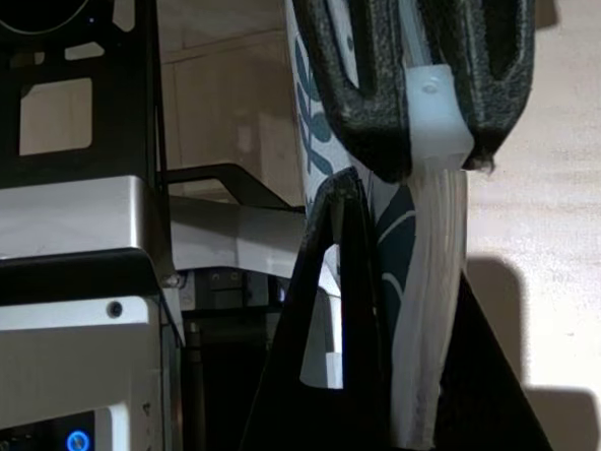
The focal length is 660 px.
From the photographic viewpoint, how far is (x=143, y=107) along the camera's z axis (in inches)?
18.53

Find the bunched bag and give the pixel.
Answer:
(425,303)

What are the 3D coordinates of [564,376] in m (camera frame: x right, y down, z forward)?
(0.092, 0.052, 0.224)

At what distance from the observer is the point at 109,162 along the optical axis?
465 mm

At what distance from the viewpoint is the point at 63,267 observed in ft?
1.50

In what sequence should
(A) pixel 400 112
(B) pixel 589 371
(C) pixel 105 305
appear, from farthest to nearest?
1. (C) pixel 105 305
2. (B) pixel 589 371
3. (A) pixel 400 112

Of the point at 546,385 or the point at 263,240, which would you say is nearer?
the point at 546,385

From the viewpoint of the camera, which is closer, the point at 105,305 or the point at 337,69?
the point at 337,69

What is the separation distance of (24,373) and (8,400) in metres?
0.02

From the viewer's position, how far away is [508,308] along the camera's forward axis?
0.23m

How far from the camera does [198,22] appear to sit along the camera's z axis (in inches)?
45.55

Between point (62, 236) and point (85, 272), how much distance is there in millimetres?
30

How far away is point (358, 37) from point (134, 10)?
46.4 centimetres

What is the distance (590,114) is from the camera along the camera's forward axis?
236 mm

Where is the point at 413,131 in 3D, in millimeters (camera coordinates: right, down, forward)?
(13, -10, 71)

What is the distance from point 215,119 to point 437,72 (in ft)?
3.50

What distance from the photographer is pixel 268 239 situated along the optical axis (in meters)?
0.79

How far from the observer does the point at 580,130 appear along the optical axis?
236 mm
